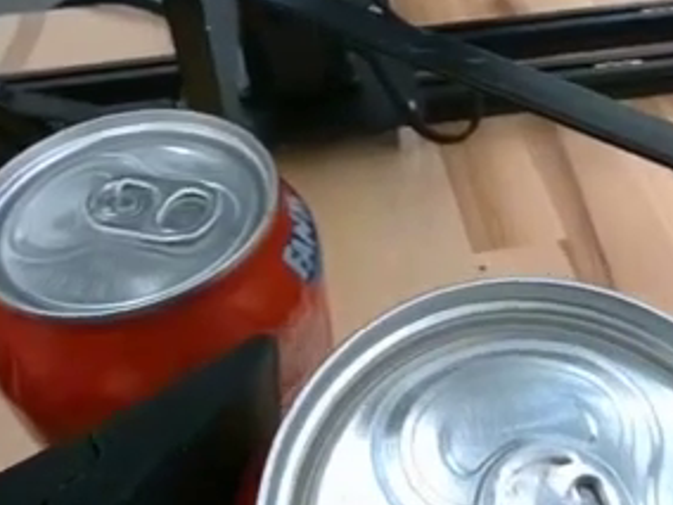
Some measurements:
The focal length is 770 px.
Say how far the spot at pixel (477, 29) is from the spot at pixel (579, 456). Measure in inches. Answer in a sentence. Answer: They're about 16.8 inches apart.
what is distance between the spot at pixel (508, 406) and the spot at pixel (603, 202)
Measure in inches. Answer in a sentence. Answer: That's roughly 12.6 inches.
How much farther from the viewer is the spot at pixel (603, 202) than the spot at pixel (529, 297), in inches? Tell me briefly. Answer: By about 11.3 inches.
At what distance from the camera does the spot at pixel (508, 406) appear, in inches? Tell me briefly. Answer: Somewhere near 3.1 inches.
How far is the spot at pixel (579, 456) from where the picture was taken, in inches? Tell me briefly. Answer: Looks like 2.9 inches.
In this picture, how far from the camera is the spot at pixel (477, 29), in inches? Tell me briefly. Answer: Close to 18.3 inches.
